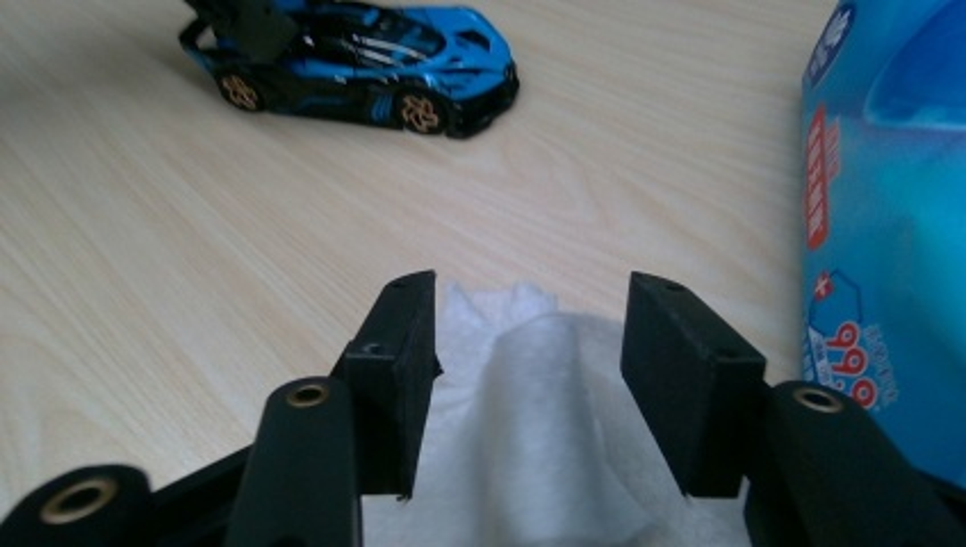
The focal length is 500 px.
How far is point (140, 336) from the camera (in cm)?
16.2
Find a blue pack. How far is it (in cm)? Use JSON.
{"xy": [889, 240], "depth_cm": 10.6}
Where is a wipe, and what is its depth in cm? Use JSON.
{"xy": [536, 420], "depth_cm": 13.1}
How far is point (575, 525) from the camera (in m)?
0.11
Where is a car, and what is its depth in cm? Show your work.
Location: (351, 62)
Edges: (193, 56), (516, 76)
Size in pixels = sqrt((516 - 193)^2 + (76 - 56)^2) = 324 px
Real size ≈ 14.6 cm
Depth = focal length * real size / size in pixels = 500 * 14.6 / 324 = 22.5 cm
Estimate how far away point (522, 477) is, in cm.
12.2
